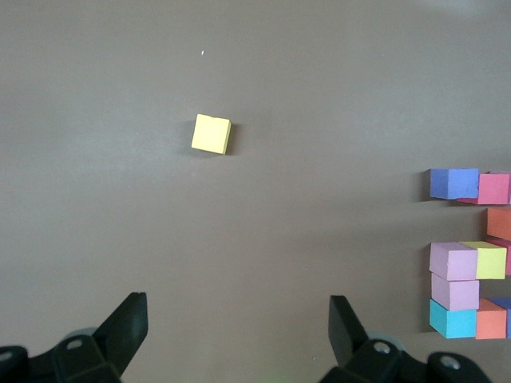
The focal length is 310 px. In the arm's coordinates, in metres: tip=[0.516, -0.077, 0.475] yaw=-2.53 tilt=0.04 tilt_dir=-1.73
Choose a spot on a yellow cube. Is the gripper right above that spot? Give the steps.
Yellow cube: at (211, 129)
Going straight down, the gripper lands at: (246, 211)
Gap right in the image ≈ -0.060 m
Gap up in the image ≈ 0.159 m
Image right, in the arm's axes = (cos(yaw), sin(yaw)) = (cos(-2.53), sin(-2.53)) = (-0.819, -0.574)
Image up, in the arm's axes = (-sin(yaw), cos(yaw)) = (0.574, -0.819)
Move = gap right · image right + gap up · image up = -0.060 · (-0.819, -0.574) + 0.159 · (0.574, -0.819) = (0.140, -0.096) m
Goal = tip + move = (0.516, -0.077) + (0.140, -0.096) = (0.656, -0.173) m
Distance to move = √(0.140² + (-0.096)²) = 0.170 m
Lined up (within 0.02 m)? 0.170 ≥ 0.02, so no
